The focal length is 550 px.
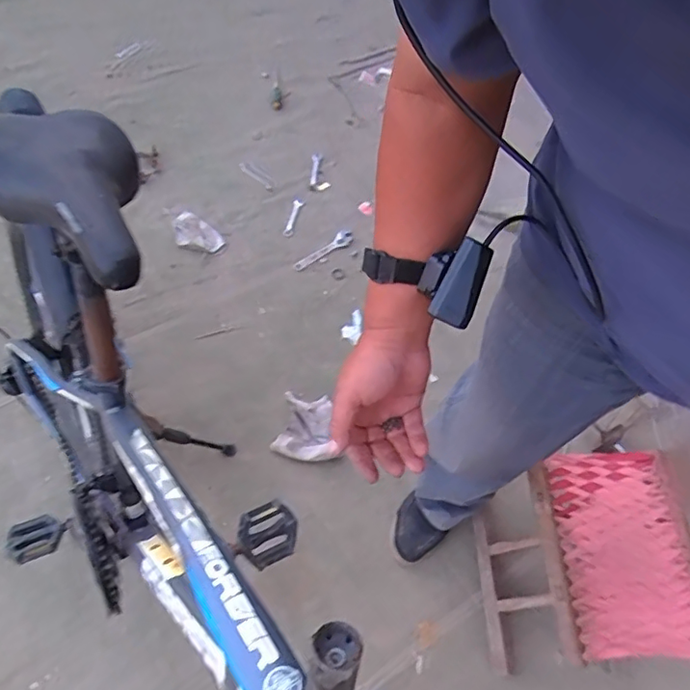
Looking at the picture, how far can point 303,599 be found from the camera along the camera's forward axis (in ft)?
3.298

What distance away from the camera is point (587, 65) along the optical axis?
0.694ft

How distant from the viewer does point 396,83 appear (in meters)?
0.398

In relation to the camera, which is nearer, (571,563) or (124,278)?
(124,278)

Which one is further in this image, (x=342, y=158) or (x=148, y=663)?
(x=342, y=158)

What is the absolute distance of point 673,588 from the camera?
806 millimetres

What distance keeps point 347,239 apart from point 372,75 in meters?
0.597

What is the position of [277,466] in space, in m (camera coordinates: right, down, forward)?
(-0.141, 0.253, 1.137)

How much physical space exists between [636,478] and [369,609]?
526mm

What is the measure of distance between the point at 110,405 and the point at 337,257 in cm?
85.3

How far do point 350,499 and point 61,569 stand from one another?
554mm

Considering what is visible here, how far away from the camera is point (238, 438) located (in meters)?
1.184

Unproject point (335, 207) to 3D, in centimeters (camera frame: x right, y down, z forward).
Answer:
(-2.5, -37.1, 148.0)

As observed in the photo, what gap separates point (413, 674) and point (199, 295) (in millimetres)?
927

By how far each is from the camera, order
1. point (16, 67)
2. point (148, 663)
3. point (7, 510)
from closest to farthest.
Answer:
1. point (148, 663)
2. point (7, 510)
3. point (16, 67)

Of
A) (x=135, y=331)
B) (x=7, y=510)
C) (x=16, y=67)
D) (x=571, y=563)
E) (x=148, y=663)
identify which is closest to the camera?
(x=571, y=563)

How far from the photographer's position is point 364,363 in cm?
47.5

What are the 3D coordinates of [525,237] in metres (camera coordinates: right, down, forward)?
(0.174, -0.103, 0.527)

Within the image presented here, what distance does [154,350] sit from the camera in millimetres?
1269

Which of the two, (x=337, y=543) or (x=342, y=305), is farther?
(x=342, y=305)

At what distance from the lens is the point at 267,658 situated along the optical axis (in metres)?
0.405

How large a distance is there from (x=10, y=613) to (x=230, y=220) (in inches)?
38.21

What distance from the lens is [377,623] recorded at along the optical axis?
1.013 metres
